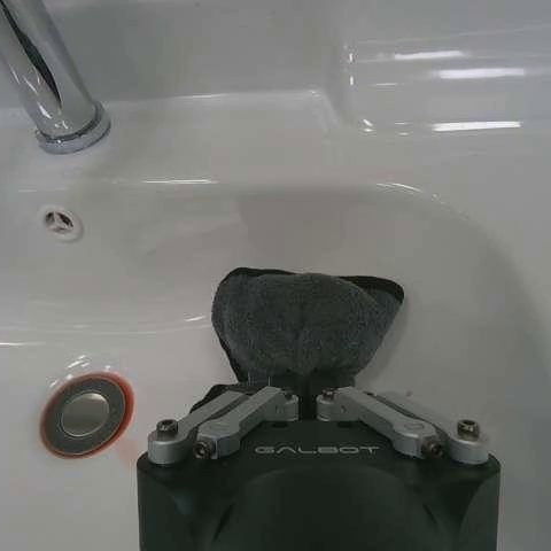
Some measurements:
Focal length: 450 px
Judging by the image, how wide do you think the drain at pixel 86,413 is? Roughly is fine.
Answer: Roughly 3in.
